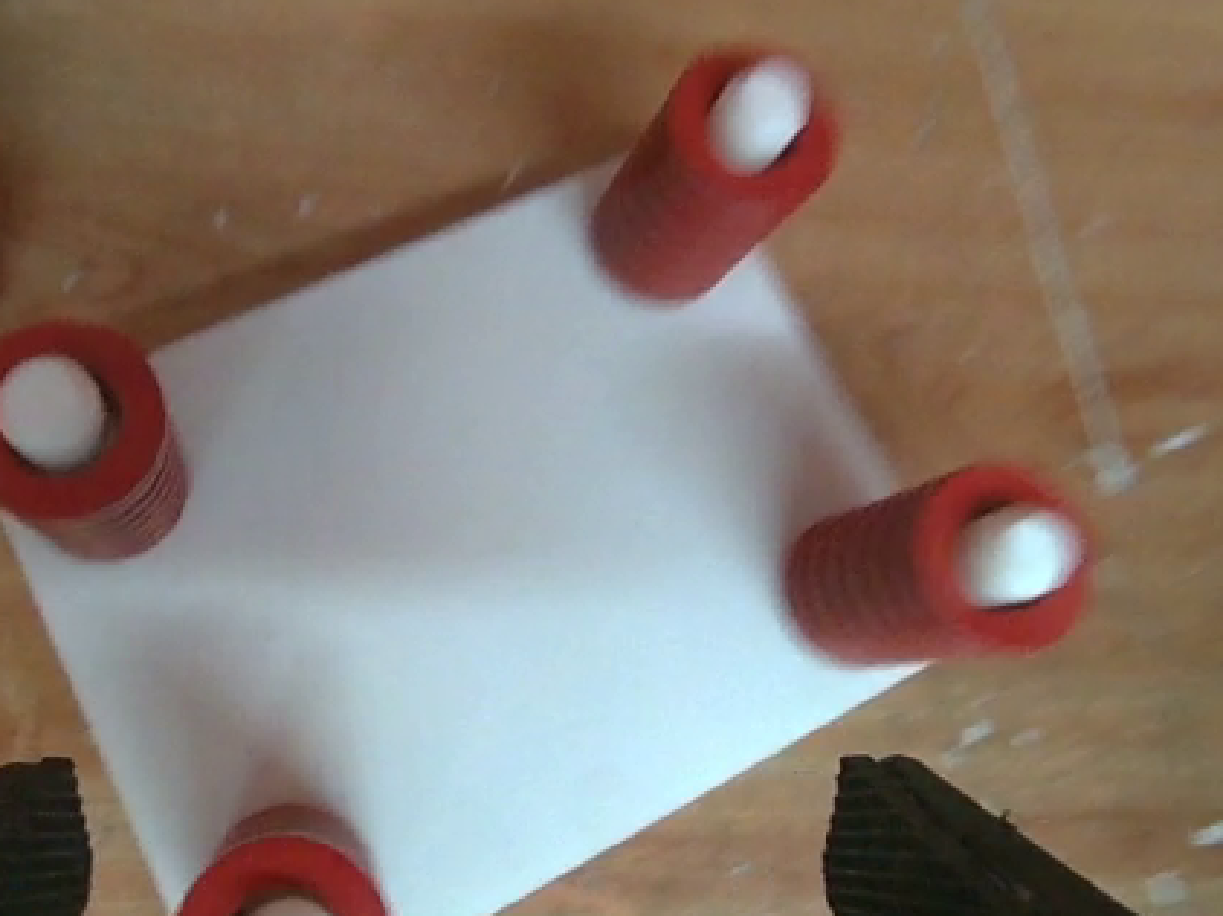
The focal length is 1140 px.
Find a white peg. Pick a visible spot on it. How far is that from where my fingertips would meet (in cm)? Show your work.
Where the fingertips would meet: at (454, 814), depth ~ 9.5 cm
White peg: at (50, 404), depth ~ 15.3 cm
Ahead = object depth - fingertip depth = 15.3 - 9.5 = 5.8 cm
Right of the fingertips ~ -5.4 cm
Down from the fingertips ~ -3.5 cm
Distance = sqrt(ahead**2 + right**2 + down**2) = sqrt(5.8**2 + (-5.4)**2 + (-3.5)**2) = 8.7 cm
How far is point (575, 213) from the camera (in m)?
0.23
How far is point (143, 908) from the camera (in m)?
0.20
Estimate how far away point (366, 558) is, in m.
0.21
